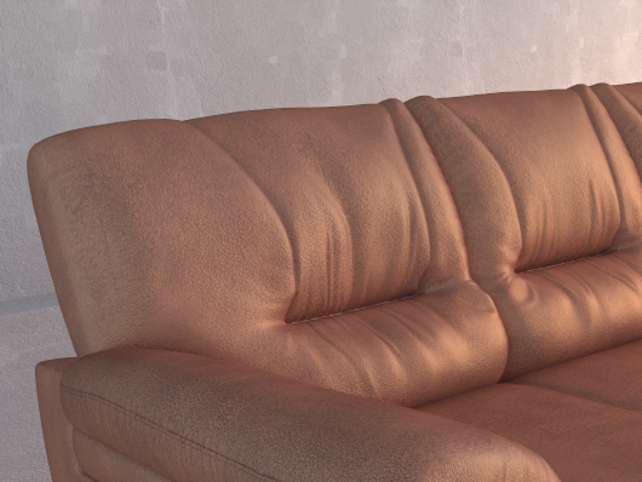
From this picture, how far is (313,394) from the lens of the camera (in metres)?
1.24

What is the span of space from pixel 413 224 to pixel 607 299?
1.48 ft

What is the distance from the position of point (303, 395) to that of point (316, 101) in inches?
75.1

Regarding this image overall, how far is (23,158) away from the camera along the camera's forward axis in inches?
101

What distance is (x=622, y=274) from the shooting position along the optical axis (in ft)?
7.12

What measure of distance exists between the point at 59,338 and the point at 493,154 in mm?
1076

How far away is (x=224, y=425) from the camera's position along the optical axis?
4.02 ft

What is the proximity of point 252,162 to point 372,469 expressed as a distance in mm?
845

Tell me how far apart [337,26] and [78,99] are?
32.5 inches

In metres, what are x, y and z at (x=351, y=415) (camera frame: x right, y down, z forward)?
(0.03, 0.19, 1.14)

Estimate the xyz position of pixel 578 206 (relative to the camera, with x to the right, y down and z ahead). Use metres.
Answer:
(0.52, -0.07, 2.18)

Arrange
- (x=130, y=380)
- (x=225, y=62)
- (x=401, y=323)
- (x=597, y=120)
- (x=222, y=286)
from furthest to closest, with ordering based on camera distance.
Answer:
(x=225, y=62)
(x=597, y=120)
(x=401, y=323)
(x=222, y=286)
(x=130, y=380)

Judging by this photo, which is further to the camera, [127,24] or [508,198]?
[127,24]

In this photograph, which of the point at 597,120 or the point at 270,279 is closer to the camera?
the point at 270,279

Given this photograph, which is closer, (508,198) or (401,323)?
(401,323)

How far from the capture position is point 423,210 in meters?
1.94

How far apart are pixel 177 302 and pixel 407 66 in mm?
1789

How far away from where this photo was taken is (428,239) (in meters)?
1.94

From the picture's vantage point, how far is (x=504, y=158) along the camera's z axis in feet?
6.88

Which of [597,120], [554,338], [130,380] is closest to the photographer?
[130,380]

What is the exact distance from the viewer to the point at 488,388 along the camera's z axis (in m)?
1.91

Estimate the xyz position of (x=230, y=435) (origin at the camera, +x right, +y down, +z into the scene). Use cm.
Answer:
(-10, 22, 121)

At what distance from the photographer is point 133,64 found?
2.71 m
